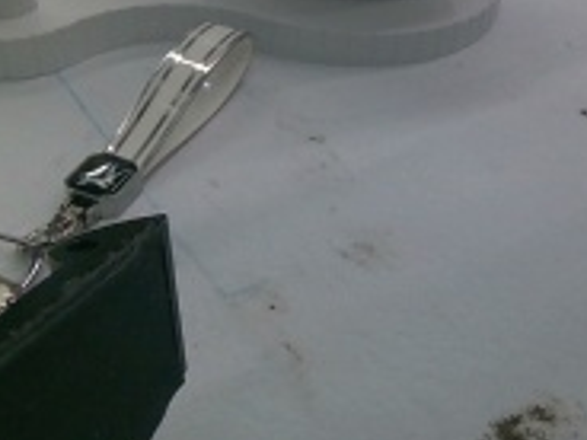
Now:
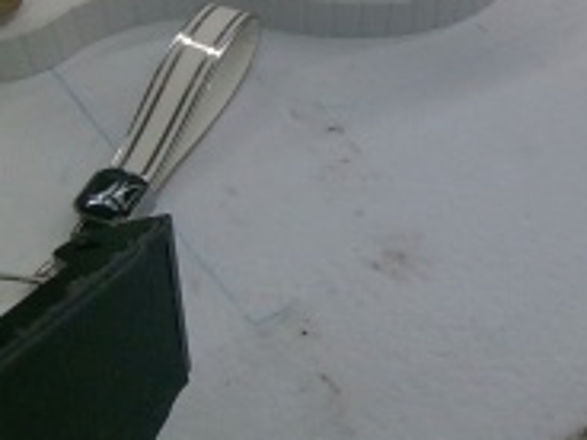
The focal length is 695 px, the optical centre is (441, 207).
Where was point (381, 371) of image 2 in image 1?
[342, 344]
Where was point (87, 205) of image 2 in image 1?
[78, 183]
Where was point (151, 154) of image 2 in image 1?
[143, 143]
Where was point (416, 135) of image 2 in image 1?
[391, 148]
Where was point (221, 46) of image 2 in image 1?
[213, 60]
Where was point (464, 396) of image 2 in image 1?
[420, 371]
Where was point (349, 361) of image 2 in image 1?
[313, 334]
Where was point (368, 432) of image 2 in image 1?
[326, 396]
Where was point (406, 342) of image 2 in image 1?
[369, 321]
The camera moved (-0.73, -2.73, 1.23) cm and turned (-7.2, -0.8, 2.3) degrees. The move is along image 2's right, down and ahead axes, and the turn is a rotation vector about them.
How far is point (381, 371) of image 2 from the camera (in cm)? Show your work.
Match in image 1: (342, 344)
Lens distortion: small
Corrected for the turn = (342, 344) rotated by (7.2, 0.8, -2.3) degrees = (357, 258)
Disparity in y = 258 - 371 = -113 px
Pixels from centre = 258 - 207 = 51 px
Depth = (focal length * move down - pixels from centre * move ahead) / disparity = (695 * (-2.73) - 51 * 1.23) / (-113) = (-1897.35 - 62.73) / (-113) = -1960.08 / (-113) = 17.3 cm
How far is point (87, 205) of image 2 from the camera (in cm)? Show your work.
Match in image 1: (78, 183)
Lens distortion: small
Corrected for the turn = (78, 183) rotated by (7.2, 0.8, -2.3) degrees = (84, 110)
Disparity in y = 110 - 205 = -95 px
Pixels from centre = 110 - 207 = -97 px
Depth = (focal length * move down - pixels from centre * move ahead) / disparity = (695 * (-2.73) - (-97) * 1.23) / (-95) = (-1897.35 - (-119.31)) / (-95) = -1778.04 / (-95) = 18.7 cm
